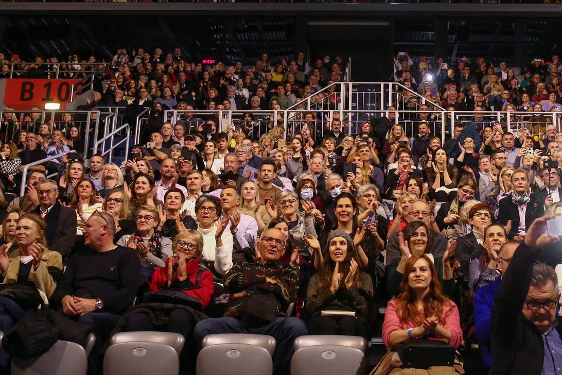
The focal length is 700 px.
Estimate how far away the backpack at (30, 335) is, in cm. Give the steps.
Endpoints: (9, 355), (53, 321)
Actual span ≈ 31.1 cm
Apparent span = √((53 − 9)² + (355 − 321)²) = 56 px
Depth = focal length × actual span / apparent span = 700 × 31.1 / 56 = 388.8 cm
